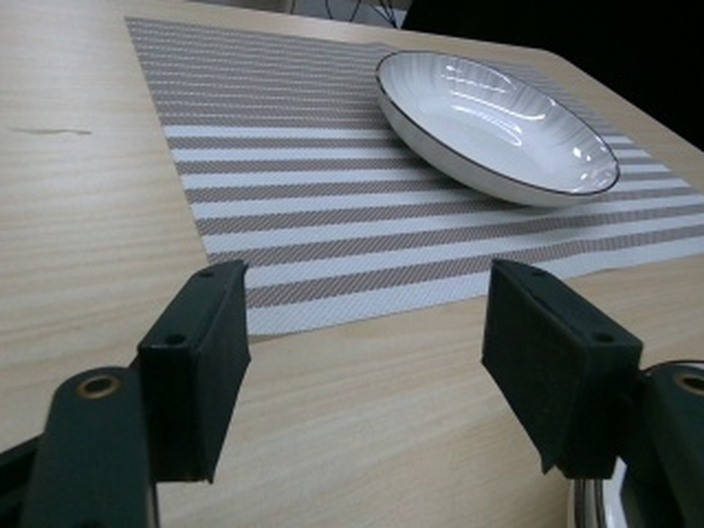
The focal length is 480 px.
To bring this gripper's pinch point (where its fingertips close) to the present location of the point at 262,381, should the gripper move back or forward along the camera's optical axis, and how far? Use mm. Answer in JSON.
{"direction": "forward", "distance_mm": 60}

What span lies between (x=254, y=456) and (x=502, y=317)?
0.10 metres

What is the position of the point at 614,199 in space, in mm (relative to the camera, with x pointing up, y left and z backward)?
(50, -204, -378)

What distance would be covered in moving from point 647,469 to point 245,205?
0.20 metres

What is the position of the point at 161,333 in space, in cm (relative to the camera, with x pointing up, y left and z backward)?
(-1.0, 2.9, -7.1)

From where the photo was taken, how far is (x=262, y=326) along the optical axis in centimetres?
19.1

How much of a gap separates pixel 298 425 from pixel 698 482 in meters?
0.13

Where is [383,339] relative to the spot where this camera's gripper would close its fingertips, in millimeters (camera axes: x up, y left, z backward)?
(-25, -9, -92)

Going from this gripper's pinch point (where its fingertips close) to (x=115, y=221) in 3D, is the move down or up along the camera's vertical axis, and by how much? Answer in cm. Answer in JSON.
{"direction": "up", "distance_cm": 2.6}

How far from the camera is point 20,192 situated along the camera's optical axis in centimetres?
20.0

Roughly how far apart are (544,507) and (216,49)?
1.154ft

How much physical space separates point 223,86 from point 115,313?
0.20 metres

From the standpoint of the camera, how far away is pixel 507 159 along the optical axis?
1.202ft

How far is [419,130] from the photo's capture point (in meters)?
0.28

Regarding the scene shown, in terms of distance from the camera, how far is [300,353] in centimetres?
18.8

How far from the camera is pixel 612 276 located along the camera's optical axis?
0.980 ft

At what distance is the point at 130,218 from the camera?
0.21 meters

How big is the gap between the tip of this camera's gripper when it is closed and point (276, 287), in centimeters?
10.2

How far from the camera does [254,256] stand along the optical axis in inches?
8.52

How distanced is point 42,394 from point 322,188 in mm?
170

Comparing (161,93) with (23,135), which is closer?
(23,135)

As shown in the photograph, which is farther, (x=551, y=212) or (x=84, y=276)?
(x=551, y=212)

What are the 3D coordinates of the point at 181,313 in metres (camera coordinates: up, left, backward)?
(-0.008, 0.028, -0.077)

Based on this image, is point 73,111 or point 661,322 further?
point 661,322

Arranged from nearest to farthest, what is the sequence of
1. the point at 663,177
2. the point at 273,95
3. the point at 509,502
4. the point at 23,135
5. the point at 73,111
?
the point at 509,502
the point at 23,135
the point at 73,111
the point at 273,95
the point at 663,177

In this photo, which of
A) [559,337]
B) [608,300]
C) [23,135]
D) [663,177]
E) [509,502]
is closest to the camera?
[559,337]

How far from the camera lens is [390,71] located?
35.3cm
